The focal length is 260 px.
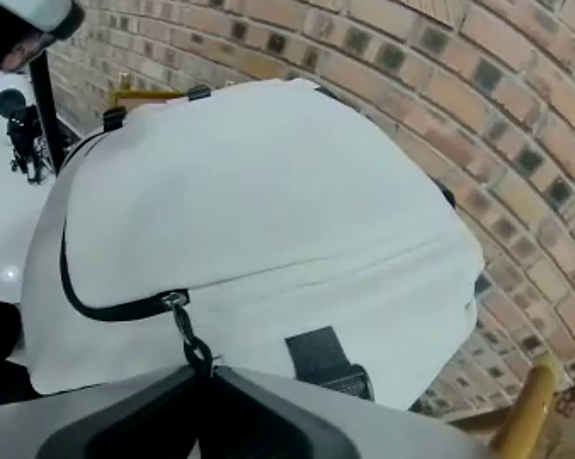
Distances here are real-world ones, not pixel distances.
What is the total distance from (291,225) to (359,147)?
0.328 ft

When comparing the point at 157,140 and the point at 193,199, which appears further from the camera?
the point at 157,140

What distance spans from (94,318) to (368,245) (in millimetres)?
164

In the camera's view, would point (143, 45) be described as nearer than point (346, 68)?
No

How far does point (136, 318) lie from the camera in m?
0.117

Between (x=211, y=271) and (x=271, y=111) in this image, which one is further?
(x=271, y=111)

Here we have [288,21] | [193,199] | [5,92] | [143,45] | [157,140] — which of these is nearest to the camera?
[193,199]

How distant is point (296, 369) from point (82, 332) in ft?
0.412

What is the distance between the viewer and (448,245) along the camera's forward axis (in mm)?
164

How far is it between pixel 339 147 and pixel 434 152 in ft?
1.148

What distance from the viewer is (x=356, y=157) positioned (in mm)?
200

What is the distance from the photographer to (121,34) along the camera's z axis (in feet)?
1.983

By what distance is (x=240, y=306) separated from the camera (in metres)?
0.124

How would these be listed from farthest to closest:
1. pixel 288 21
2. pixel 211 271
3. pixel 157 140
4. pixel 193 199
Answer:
1. pixel 288 21
2. pixel 157 140
3. pixel 193 199
4. pixel 211 271

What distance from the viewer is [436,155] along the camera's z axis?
46.2 centimetres

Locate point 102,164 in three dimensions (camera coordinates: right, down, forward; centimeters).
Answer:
(-17.0, -6.6, 19.7)

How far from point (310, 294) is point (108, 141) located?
25.2 cm

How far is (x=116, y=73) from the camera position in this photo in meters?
0.705

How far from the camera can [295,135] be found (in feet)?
0.705

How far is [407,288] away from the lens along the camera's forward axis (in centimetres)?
13.9

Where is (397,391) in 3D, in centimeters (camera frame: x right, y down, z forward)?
(5.9, 7.9, 11.8)

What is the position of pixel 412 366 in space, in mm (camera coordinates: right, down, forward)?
(67, 67, 122)

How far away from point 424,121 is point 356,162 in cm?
34.4
